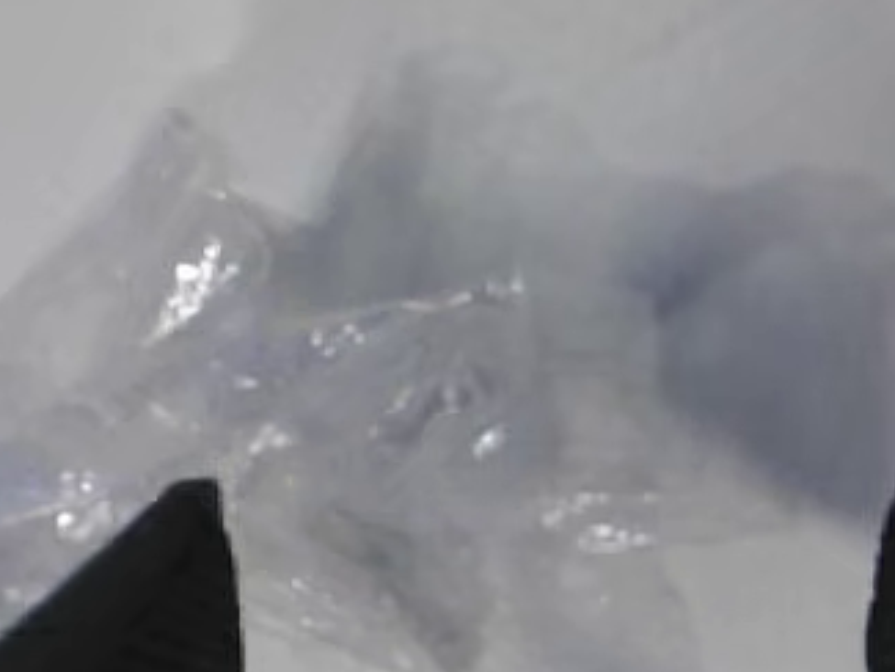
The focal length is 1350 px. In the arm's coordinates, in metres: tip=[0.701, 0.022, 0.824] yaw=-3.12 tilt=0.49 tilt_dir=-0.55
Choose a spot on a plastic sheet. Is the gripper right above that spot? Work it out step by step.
Plastic sheet: at (265, 461)
Spot straight below the gripper: (644, 422)
Error right in the picture ≈ -0.045 m
Error up in the picture ≈ -0.008 m
Picture right, in the arm's axes = (cos(yaw), sin(yaw)) = (cos(-3.12), sin(-3.12)) = (-1.000, -0.022)
Picture up, in the arm's axes = (-sin(yaw), cos(yaw)) = (0.022, -1.000)
Move = error right × picture right + error up × picture up = -0.045 × (-1.000, -0.022) + (-0.008) × (0.022, -1.000) = (0.045, 0.009) m
New position = tip + move = (0.701, 0.022) + (0.045, 0.009) = (0.746, 0.031) m
Length of the move = √(0.045² + 0.009²) = 0.046 m
Lined up (within 0.02 m)? 0.046 ≥ 0.02, so no
